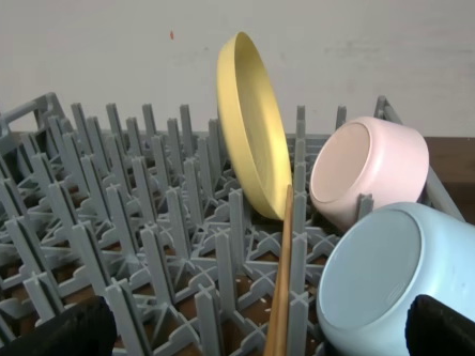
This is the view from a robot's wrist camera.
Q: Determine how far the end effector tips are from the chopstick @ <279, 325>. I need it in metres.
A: Around 0.134 metres.
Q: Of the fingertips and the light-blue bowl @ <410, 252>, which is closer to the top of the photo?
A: The light-blue bowl @ <410, 252>.
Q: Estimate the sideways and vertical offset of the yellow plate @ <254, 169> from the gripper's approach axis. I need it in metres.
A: Left 0.001 metres, down 0.029 metres.
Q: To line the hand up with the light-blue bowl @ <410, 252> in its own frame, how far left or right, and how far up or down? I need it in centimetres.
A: Right 8.2 centimetres, down 3.7 centimetres.
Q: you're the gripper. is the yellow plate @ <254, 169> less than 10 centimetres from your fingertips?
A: No.
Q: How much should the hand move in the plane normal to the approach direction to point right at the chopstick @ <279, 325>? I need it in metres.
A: Right 0.016 metres, down 0.099 metres.
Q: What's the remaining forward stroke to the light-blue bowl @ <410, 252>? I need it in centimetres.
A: Around 8.0 centimetres.
